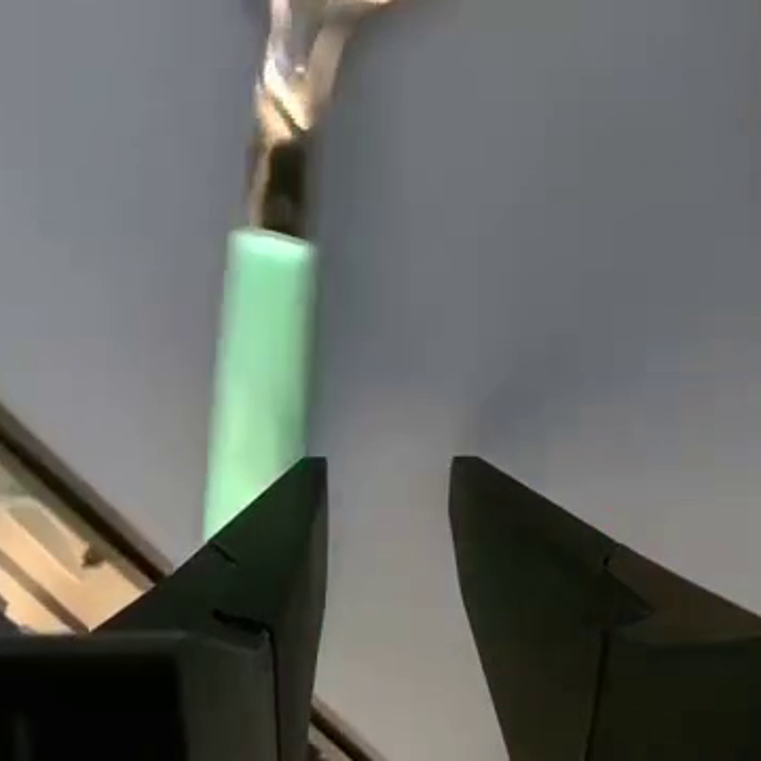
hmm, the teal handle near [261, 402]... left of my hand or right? That's left.
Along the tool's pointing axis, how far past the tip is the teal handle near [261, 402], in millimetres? The teal handle near [261, 402]: 13 mm.
